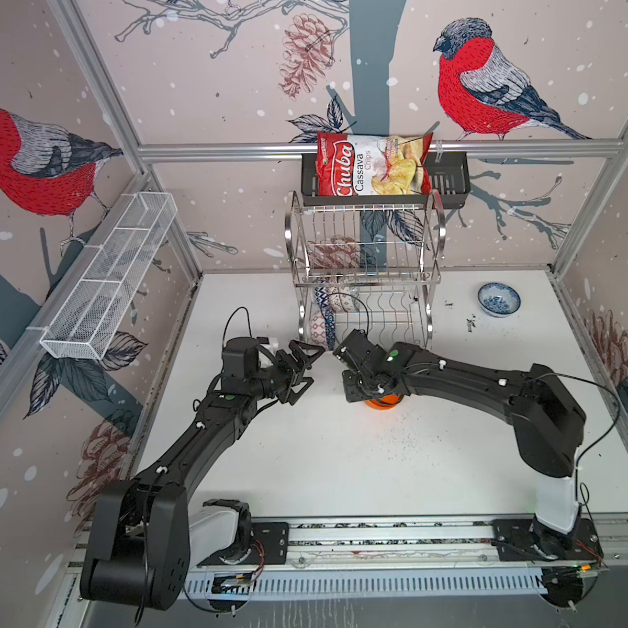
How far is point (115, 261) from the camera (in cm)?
83.1
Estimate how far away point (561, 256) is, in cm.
124.1
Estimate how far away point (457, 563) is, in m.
0.722
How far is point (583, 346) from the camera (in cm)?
108.7
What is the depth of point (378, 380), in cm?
63.5
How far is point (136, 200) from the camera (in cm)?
91.9
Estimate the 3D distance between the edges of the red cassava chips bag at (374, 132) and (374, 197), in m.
0.146
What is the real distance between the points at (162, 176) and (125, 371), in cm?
52.4
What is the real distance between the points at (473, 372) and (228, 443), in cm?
38.8
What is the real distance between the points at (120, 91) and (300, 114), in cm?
40.5
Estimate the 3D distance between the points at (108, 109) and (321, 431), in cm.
88.5
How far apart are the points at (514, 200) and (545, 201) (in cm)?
9.1
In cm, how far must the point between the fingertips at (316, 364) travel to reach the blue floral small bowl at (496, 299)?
60.8
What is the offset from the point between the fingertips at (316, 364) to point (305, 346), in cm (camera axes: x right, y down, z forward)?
-1.9, -4.6, -5.2
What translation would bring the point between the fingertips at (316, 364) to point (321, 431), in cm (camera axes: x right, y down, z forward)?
0.4, 16.7, 5.2
